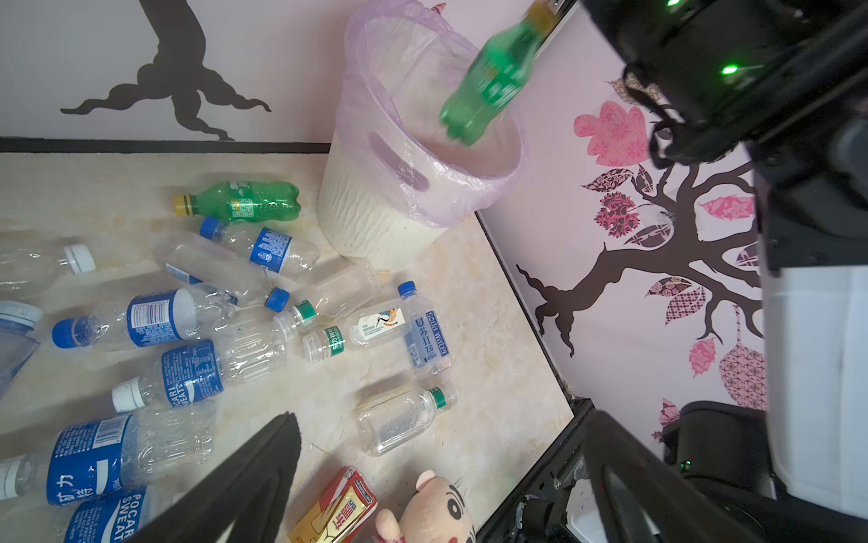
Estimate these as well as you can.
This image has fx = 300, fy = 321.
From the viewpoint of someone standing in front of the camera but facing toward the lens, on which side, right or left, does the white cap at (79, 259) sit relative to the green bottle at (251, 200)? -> right
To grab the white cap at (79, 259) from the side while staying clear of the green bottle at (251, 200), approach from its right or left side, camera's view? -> left
